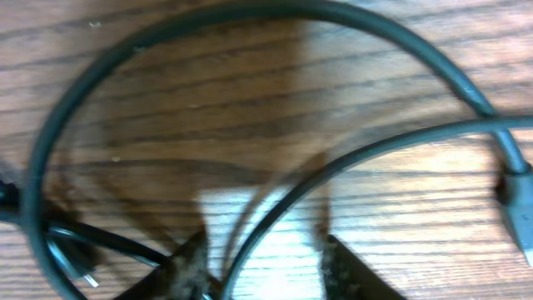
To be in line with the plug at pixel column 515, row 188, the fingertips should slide 7.8cm right.
